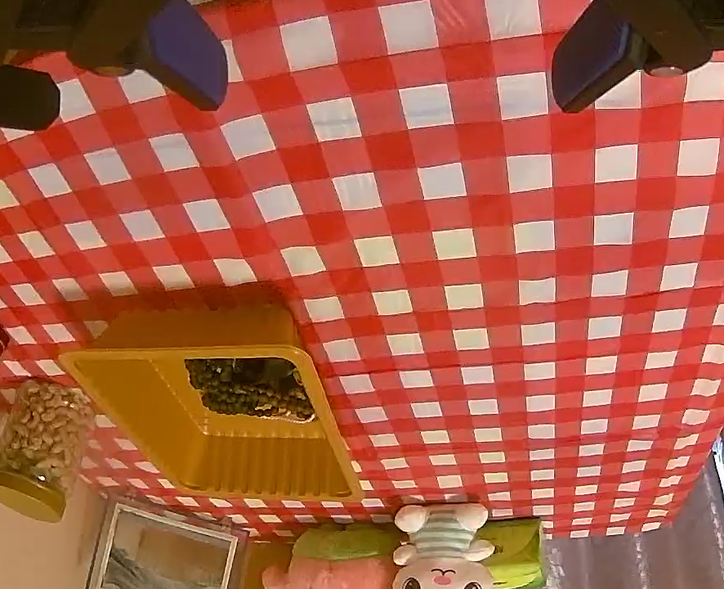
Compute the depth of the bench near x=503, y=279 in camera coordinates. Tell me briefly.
Roughly 419 mm from the viewpoint.
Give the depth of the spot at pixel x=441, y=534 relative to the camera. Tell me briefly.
691 mm from the camera.
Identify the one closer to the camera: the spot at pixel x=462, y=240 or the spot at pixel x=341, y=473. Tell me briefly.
Should be the spot at pixel x=462, y=240.
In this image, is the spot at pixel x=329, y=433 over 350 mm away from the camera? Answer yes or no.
yes
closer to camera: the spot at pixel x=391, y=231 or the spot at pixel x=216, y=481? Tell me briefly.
Looks like the spot at pixel x=391, y=231.
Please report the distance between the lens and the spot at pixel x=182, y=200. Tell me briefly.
Around 389 mm.
